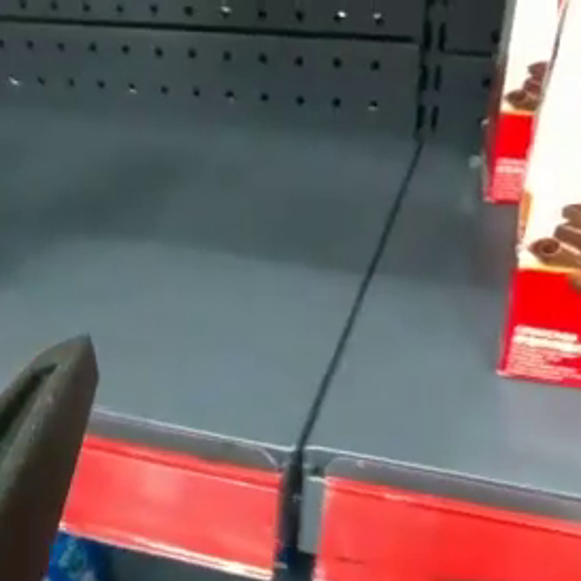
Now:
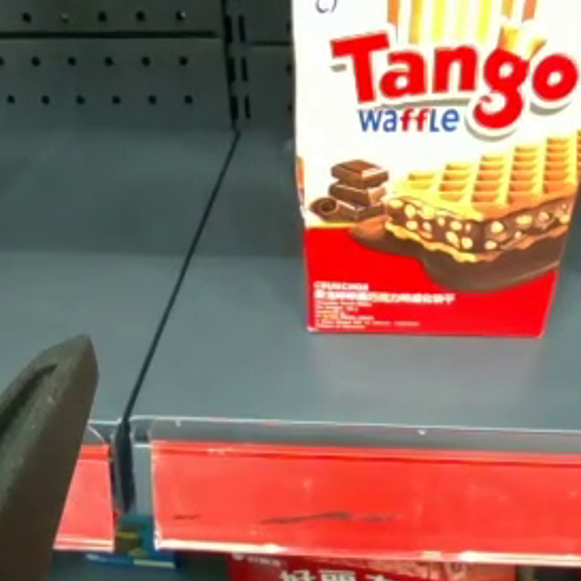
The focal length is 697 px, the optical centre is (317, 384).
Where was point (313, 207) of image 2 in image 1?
[533, 247]
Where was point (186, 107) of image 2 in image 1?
[370, 113]
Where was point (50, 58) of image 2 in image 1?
[239, 53]
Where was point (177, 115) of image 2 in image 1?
[359, 121]
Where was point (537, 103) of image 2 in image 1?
out of view
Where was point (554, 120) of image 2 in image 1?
out of view
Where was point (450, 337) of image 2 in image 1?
out of view
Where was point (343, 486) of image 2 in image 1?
[530, 558]
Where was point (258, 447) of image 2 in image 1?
[442, 502]
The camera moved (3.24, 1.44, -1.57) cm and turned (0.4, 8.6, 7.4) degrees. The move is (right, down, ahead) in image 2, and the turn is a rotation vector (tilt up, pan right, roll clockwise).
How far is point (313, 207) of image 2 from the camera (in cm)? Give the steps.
Same point in image 1: (533, 247)
Lens distortion: small
Without the rotation = (533, 247) rotated by (-0.4, -8.6, -7.4) degrees = (404, 237)
Disparity in x = 404 - 313 = 91 px
Pixels from centre = 404 - 317 = 87 px
Depth = (focal length * move right - pixels from centre * move ahead) / disparity = (697 * 3.24 - 87 * (-1.57)) / 91 = (2258.28 - (-136.59)) / 91 = 2394.87 / 91 = 26.3 cm
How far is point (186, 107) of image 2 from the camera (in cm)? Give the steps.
Same point in image 1: (370, 113)
Lens distortion: small
Without the rotation = (370, 113) rotated by (-0.4, -8.6, -7.4) degrees = (230, 120)
Disparity in x = 230 - 186 = 44 px
Pixels from centre = 230 - 317 = -87 px
Depth = (focal length * move right - pixels from centre * move ahead) / disparity = (697 * 3.24 - (-87) * (-1.57)) / 44 = (2258.28 - 136.59) / 44 = 2121.69 / 44 = 48.2 cm
